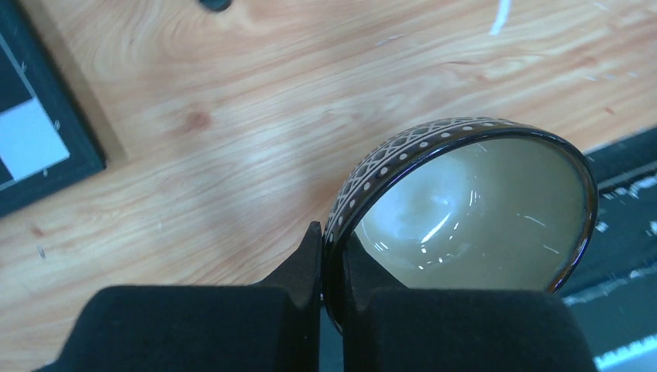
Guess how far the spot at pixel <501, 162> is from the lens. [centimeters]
Close to 14.6 centimeters.
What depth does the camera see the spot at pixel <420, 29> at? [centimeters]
Approximately 21.2 centimeters.
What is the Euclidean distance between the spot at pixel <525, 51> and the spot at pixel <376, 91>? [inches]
About 4.0 inches apart.
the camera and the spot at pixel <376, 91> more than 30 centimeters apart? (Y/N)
N
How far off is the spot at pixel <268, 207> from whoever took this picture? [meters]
The spot at pixel <268, 207> sits about 0.224 meters away.
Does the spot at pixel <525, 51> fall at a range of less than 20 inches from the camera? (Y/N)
Y
